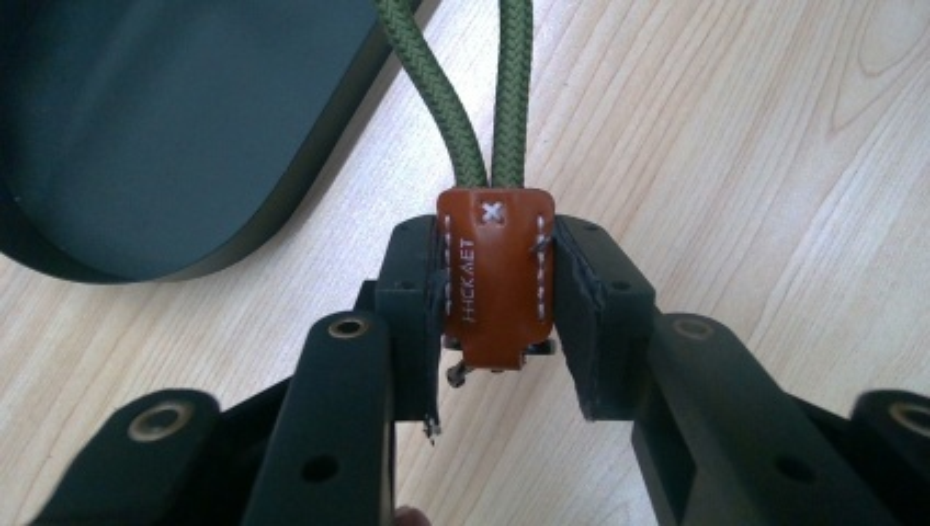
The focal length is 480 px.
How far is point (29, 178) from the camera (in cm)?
21.3
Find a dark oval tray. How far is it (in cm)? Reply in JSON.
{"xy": [178, 104], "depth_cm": 21.3}
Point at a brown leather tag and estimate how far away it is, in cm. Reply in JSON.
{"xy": [494, 220], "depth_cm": 9.5}
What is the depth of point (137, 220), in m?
0.21
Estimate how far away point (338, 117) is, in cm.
19.7
